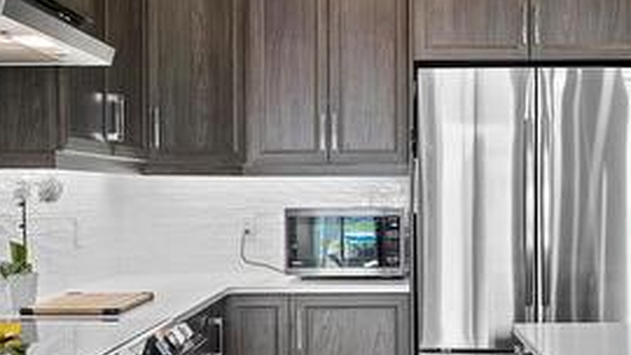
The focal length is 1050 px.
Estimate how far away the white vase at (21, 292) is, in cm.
318.6
